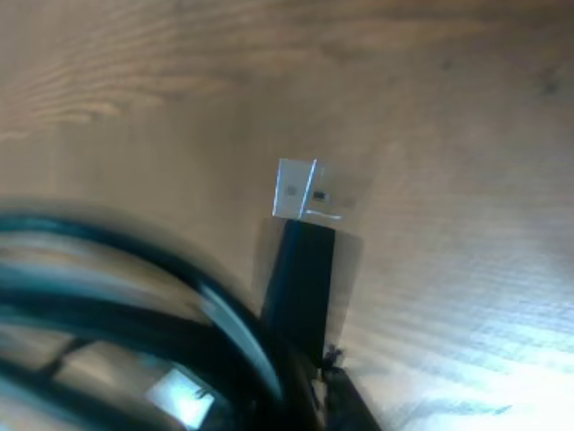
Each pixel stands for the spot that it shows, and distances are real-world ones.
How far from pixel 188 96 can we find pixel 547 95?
26.3 centimetres

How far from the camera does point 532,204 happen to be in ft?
0.75

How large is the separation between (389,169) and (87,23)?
381 mm

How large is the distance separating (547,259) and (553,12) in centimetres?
10.8

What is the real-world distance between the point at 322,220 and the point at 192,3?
206 mm

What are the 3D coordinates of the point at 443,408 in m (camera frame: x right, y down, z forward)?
(0.083, 0.102, 0.259)

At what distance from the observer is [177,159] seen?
408 millimetres

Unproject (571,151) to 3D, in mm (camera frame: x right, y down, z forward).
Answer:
(122, -27, 216)

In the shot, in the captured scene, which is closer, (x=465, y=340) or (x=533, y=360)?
(x=533, y=360)

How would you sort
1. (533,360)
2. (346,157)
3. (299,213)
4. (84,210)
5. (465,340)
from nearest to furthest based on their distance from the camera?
(533,360)
(465,340)
(346,157)
(299,213)
(84,210)

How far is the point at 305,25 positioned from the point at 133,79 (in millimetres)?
203

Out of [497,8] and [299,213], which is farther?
[299,213]

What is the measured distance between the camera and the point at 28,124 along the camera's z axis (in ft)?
2.03

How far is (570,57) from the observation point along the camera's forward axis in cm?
21.6

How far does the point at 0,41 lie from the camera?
669 millimetres

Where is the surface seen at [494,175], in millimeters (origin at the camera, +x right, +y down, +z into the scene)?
(98, -19, 239)

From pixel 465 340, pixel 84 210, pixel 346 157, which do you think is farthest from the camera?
pixel 84 210

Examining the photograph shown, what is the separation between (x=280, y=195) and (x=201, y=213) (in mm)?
87

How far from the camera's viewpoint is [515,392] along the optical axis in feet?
0.77

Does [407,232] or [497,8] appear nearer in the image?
[497,8]

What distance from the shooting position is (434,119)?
0.845ft

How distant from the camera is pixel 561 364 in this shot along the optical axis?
0.22m

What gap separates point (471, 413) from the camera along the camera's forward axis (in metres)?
0.25
